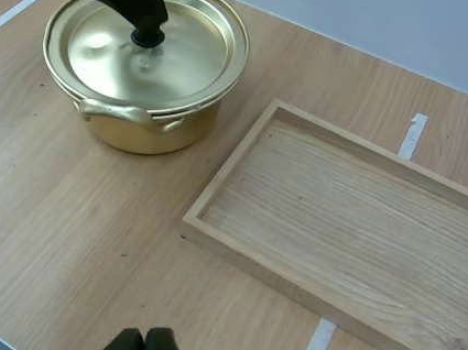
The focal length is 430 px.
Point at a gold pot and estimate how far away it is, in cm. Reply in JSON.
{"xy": [149, 100], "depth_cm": 32.3}
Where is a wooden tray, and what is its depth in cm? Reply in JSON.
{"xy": [425, 268], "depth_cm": 33.3}
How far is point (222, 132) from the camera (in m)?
0.404
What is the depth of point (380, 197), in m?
0.364
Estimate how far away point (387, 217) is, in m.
0.355
